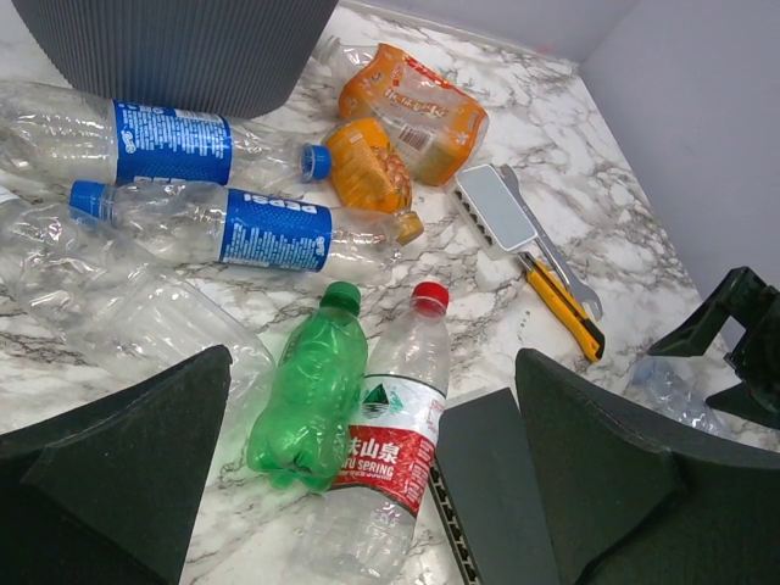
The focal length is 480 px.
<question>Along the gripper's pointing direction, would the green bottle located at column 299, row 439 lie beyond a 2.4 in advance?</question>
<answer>no</answer>
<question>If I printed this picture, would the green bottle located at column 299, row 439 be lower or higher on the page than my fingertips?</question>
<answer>lower</answer>
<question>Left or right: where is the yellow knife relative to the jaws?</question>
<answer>right</answer>
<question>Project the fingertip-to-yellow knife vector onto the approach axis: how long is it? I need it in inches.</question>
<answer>10.5</answer>
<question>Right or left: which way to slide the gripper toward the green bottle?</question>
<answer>left</answer>
